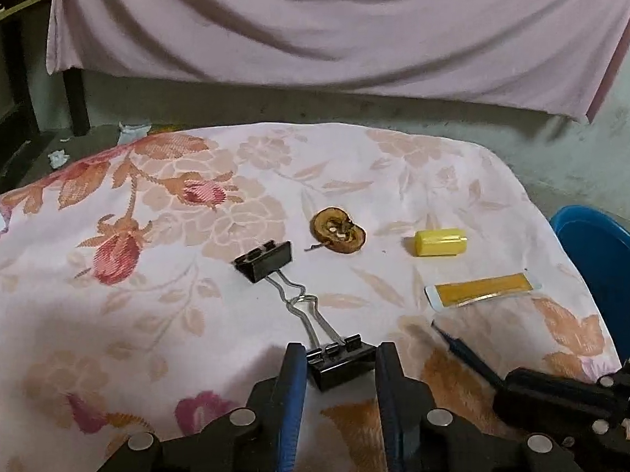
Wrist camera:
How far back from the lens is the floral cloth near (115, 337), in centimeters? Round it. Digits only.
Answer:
11
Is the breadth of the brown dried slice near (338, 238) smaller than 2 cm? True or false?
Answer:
false
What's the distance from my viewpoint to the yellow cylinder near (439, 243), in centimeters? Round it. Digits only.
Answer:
19
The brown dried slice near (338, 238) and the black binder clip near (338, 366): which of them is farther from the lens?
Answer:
brown dried slice
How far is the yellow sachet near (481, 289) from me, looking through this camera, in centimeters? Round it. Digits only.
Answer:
18
